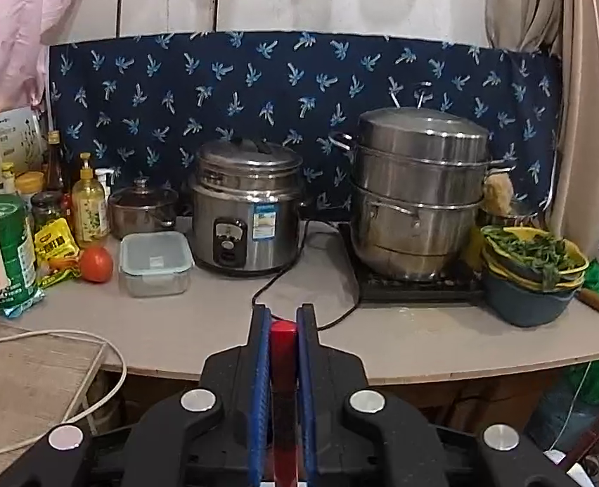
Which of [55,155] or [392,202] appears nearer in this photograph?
[392,202]

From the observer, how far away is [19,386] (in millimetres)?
508

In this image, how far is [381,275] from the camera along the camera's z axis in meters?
0.891

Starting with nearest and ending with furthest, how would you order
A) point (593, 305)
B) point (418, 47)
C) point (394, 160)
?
1. point (394, 160)
2. point (593, 305)
3. point (418, 47)

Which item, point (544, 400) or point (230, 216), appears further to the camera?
point (544, 400)

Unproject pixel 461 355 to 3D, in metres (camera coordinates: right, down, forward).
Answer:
(0.291, 0.205, 0.725)

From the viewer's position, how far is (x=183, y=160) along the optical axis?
1143 millimetres

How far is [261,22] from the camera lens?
1.085 meters

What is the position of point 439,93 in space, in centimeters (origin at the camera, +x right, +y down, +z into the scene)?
(38.3, -39.8, 107.5)

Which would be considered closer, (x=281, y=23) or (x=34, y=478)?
(x=34, y=478)

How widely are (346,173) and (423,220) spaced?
0.411 meters

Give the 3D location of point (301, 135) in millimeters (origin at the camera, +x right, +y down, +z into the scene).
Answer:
(7, -282, 1110)

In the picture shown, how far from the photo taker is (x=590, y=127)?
95.5cm

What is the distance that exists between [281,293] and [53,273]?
0.498 m

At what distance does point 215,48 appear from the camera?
1001 mm

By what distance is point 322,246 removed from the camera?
3.708 ft

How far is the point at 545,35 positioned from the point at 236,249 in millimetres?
1055

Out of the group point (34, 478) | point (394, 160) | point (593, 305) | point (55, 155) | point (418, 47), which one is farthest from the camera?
point (418, 47)

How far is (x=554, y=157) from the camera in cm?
105.4

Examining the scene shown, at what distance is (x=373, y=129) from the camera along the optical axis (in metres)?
0.811

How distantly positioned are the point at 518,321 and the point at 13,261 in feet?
3.239

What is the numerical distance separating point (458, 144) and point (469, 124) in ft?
0.267

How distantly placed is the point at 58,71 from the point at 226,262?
28.98 inches
